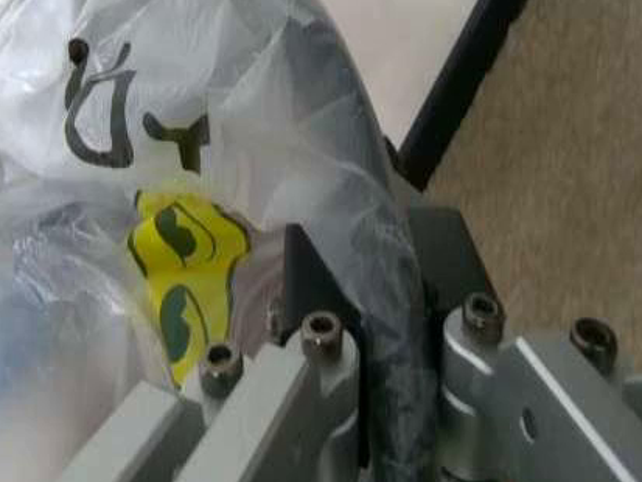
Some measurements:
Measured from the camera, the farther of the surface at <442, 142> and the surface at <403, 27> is the surface at <442, 142>.
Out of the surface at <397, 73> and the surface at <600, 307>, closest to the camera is the surface at <600, 307>.
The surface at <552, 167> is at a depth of 16.8 in.
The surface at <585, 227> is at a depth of 15.9 in.
